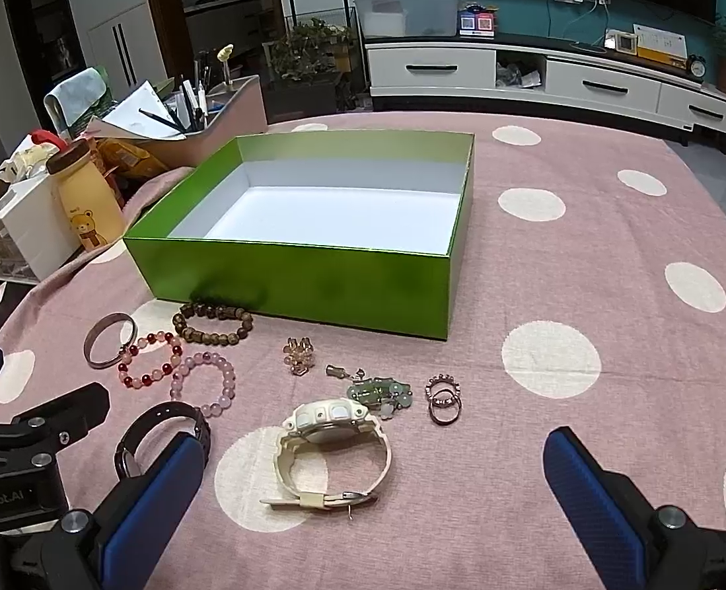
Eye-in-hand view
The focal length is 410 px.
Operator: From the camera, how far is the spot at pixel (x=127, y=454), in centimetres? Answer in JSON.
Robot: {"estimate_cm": 21.4}
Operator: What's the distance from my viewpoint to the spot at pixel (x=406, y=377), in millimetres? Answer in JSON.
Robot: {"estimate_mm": 264}
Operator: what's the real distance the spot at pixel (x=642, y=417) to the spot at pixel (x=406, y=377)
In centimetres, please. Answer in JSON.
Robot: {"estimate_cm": 16.4}
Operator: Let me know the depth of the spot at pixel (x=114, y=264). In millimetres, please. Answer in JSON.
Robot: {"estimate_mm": 417}
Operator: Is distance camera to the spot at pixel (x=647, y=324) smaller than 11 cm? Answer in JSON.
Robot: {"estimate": false}
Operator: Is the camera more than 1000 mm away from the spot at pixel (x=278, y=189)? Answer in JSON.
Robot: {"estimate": false}
